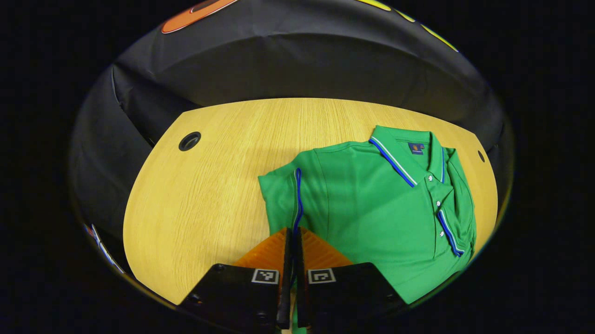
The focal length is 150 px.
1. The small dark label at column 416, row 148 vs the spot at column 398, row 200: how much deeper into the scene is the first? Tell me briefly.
About 1.9 inches further away.
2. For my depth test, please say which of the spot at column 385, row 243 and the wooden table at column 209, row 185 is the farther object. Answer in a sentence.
The wooden table at column 209, row 185 is the more distant one.
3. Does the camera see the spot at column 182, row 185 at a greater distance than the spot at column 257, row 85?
Nope
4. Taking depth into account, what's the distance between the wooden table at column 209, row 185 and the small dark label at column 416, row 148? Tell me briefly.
Just about 13.7 inches.
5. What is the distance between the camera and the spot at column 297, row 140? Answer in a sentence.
It's about 8.8 inches away.
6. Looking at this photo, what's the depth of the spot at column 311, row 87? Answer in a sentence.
I'd estimate 10.5 inches.
